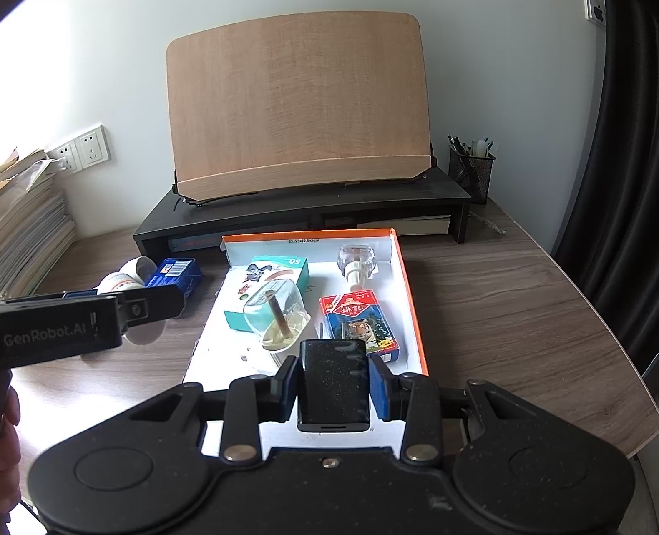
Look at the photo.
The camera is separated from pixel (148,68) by 17 in.
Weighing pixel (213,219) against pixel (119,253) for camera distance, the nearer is pixel (213,219).
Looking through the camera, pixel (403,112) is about 16 in away.
